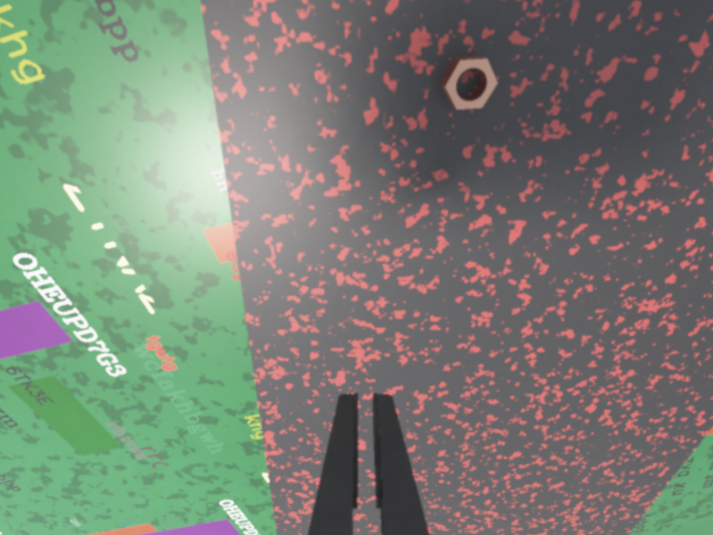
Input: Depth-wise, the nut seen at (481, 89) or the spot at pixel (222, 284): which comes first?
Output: the nut seen at (481, 89)
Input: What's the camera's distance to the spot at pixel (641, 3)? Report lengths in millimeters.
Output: 113 millimeters
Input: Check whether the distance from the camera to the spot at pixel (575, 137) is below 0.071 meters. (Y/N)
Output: N
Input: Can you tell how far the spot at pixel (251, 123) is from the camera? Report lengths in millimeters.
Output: 126 millimeters
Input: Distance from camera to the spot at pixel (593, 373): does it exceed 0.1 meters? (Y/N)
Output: Y
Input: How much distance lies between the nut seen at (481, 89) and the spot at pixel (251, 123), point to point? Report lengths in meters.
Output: 0.069 meters
